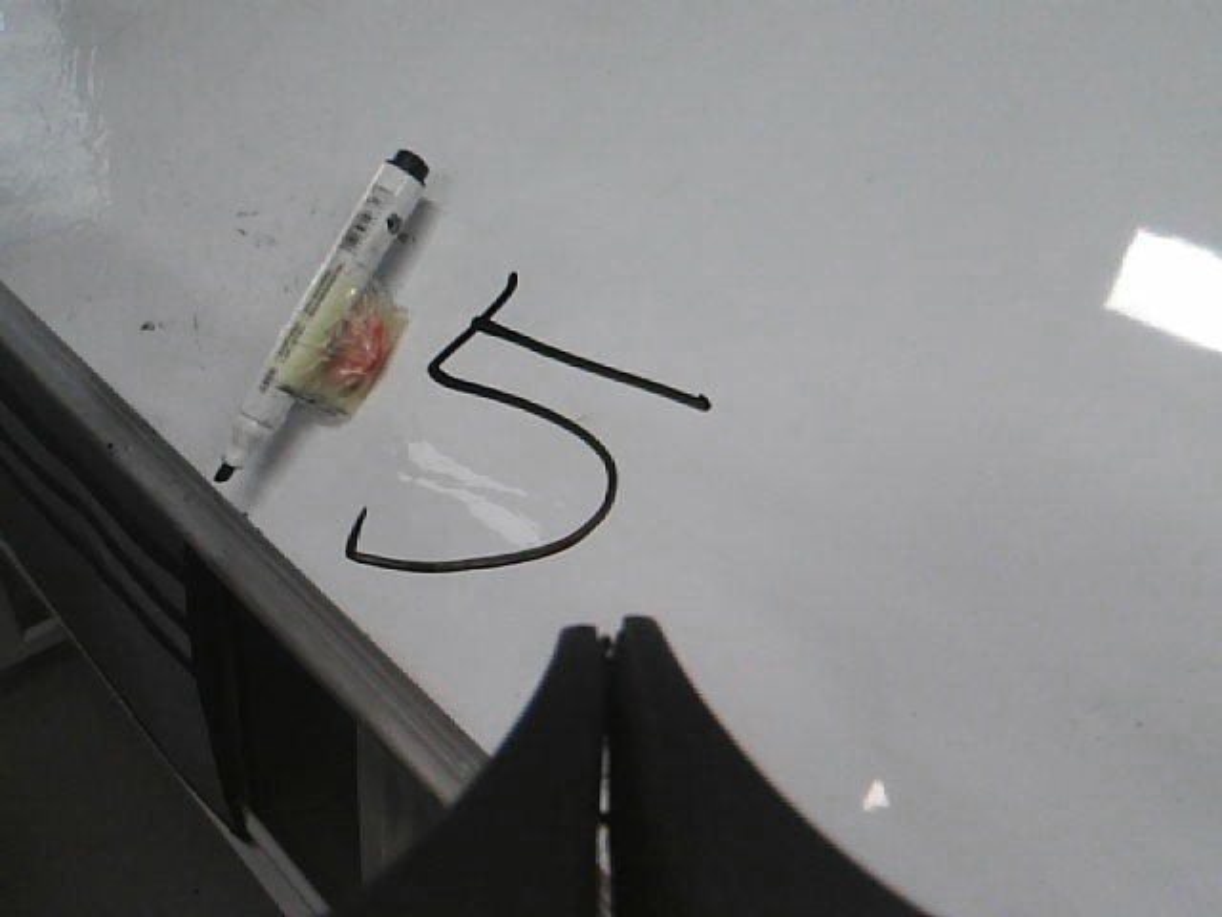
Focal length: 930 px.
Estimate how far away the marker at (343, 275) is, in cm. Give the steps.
Actual size ≈ 13.9 cm
Endpoints: (219, 482), (416, 155)
Size in the image = √((416 − 219)² + (482 − 155)²) = 382 px
Distance from the camera = focal length × actual size ÷ size in the image = 930 × 13.9 ÷ 382 = 33.8 cm
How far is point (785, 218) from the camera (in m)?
0.293
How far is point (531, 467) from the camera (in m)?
0.308
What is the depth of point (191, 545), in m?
0.346
